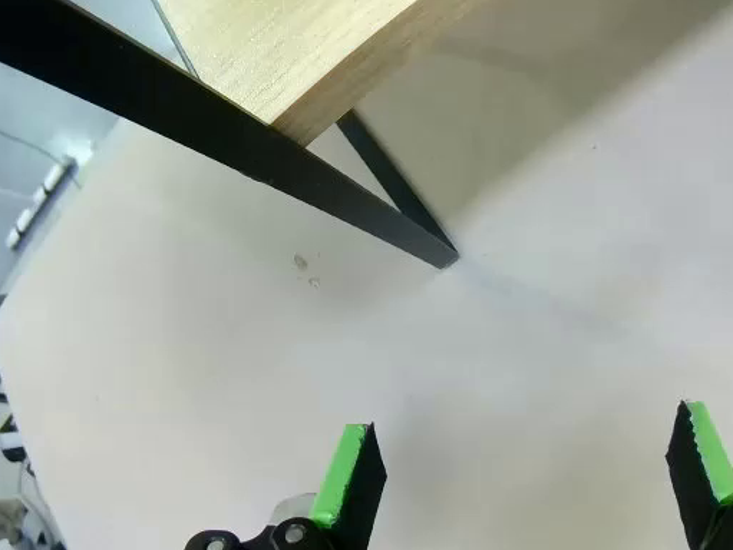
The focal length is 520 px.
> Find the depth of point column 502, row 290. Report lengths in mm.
225
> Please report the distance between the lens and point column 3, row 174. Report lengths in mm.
1238
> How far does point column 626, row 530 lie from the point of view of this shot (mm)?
195
